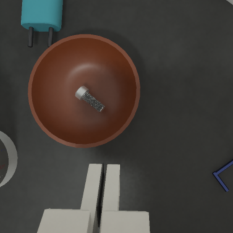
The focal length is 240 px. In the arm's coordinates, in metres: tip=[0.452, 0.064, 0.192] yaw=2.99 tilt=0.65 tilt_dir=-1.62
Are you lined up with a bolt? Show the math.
Bolt: at (89, 98)
Spot straight below the gripper: (126, 146)
Error right in the image ≈ -0.033 m
Error up in the image ≈ 0.044 m
Image right, in the arm's axes = (cos(yaw), sin(yaw)) = (cos(2.99), sin(2.99)) = (-0.989, 0.151)
Image up, in the arm's axes = (-sin(yaw), cos(yaw)) = (-0.151, -0.989)
Move = error right × image right + error up × image up = -0.033 × (-0.989, 0.151) + 0.044 × (-0.151, -0.989) = (0.026, -0.048) m
New position = tip + move = (0.452, 0.064) + (0.026, -0.048) = (0.478, 0.016) m
Length of the move = √(0.026² + (-0.048)²) = 0.055 m
Lined up (within 0.02 m)? 0.055 ≥ 0.02, so no
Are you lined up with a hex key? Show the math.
Hex key: at (232, 162)
Spot straight below the gripper: (126, 146)
Error right in the image ≈ 0.095 m
Error up in the image ≈ -0.010 m
Image right, in the arm's axes = (cos(yaw), sin(yaw)) = (cos(2.99), sin(2.99)) = (-0.989, 0.151)
Image up, in the arm's axes = (-sin(yaw), cos(yaw)) = (-0.151, -0.989)
Move = error right × image right + error up × image up = 0.095 × (-0.989, 0.151) + (-0.010) × (-0.151, -0.989) = (-0.092, 0.024) m
New position = tip + move = (0.452, 0.064) + (-0.092, 0.024) = (0.360, 0.088) m
Length of the move = √((-0.092)² + 0.024²) = 0.095 m
Lined up (within 0.02 m)? 0.095 ≥ 0.02, so no
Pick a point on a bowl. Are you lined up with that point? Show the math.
Bowl: at (89, 72)
Spot straight below the gripper: (126, 146)
Error right in the image ≈ -0.035 m
Error up in the image ≈ 0.070 m
Image right, in the arm's axes = (cos(yaw), sin(yaw)) = (cos(2.99), sin(2.99)) = (-0.989, 0.151)
Image up, in the arm's axes = (-sin(yaw), cos(yaw)) = (-0.151, -0.989)
Move = error right × image right + error up × image up = -0.035 × (-0.989, 0.151) + 0.070 × (-0.151, -0.989) = (0.024, -0.075) m
New position = tip + move = (0.452, 0.064) + (0.024, -0.075) = (0.476, -0.011) m
Length of the move = √(0.024² + (-0.075)²) = 0.079 m
Lined up (within 0.02 m)? 0.079 ≥ 0.02, so no
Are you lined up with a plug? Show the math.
Plug: at (42, 5)
Spot straight below the gripper: (126, 146)
Error right in the image ≈ -0.075 m
Error up in the image ≈ 0.124 m
Image right, in the arm's axes = (cos(yaw), sin(yaw)) = (cos(2.99), sin(2.99)) = (-0.989, 0.151)
Image up, in the arm's axes = (-sin(yaw), cos(yaw)) = (-0.151, -0.989)
Move = error right × image right + error up × image up = -0.075 × (-0.989, 0.151) + 0.124 × (-0.151, -0.989) = (0.055, -0.134) m
New position = tip + move = (0.452, 0.064) + (0.055, -0.134) = (0.507, -0.070) m
Length of the move = √(0.055² + (-0.134)²) = 0.145 m
Lined up (within 0.02 m)? 0.145 ≥ 0.02, so no
